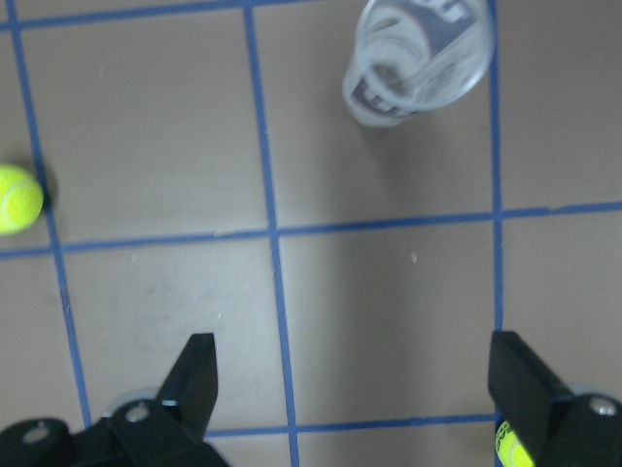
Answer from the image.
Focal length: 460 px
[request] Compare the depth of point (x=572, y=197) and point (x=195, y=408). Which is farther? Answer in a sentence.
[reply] Looking at point (x=572, y=197) and point (x=195, y=408), the one further back is point (x=572, y=197).
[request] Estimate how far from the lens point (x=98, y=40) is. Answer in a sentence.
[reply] Along the camera's viewing axis, point (x=98, y=40) is 18.0in out.
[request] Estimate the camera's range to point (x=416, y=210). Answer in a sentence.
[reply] Point (x=416, y=210) has a depth from the camera of 19.0in.
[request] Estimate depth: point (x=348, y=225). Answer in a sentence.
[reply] The distance between the lens and point (x=348, y=225) is 19.2in.
